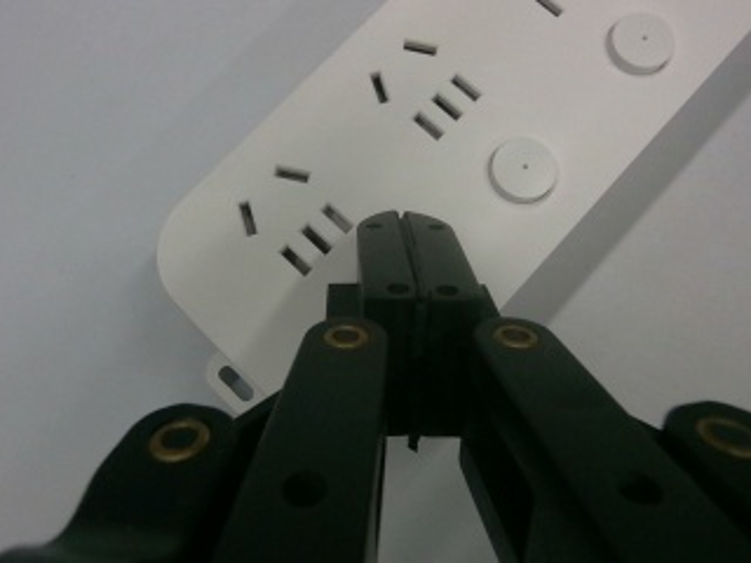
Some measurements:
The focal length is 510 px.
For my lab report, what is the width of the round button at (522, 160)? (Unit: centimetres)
1.5 cm
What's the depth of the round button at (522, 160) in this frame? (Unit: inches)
4.4 in
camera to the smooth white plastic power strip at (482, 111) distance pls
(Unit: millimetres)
115 mm
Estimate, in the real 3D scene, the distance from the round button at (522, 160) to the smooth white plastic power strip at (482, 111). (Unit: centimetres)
1.5 cm
